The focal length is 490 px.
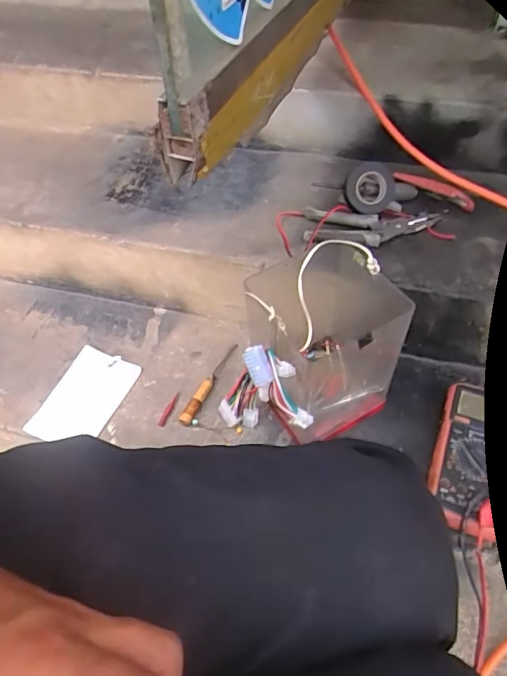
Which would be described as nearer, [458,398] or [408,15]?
[458,398]

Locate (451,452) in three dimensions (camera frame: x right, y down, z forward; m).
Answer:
(0.233, 0.135, 0.571)

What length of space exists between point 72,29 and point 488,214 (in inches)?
33.36

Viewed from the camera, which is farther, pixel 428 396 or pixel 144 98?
pixel 144 98

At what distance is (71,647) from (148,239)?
0.551m

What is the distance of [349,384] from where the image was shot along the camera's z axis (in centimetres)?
62.5

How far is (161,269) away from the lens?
2.310 feet

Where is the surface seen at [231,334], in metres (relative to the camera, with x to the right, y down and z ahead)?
(-0.033, -0.005, 0.740)

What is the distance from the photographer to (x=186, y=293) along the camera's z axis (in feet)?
2.397

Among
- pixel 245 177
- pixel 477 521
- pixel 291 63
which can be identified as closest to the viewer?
pixel 477 521

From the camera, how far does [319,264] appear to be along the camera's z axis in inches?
24.31

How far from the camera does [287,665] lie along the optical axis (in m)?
0.249

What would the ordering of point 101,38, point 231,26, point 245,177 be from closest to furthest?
point 231,26, point 245,177, point 101,38

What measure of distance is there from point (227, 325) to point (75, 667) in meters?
0.576

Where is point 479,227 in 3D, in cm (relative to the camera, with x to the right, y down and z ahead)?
(30.3, -14.8, 65.3)

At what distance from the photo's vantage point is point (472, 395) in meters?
0.616

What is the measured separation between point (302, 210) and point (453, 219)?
208 millimetres

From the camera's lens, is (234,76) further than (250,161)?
No

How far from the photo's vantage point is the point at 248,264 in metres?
0.652

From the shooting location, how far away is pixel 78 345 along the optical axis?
29.09 inches

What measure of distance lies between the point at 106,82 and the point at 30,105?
0.181 m

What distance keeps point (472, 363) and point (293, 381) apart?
0.828ft

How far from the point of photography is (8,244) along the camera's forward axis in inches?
30.01
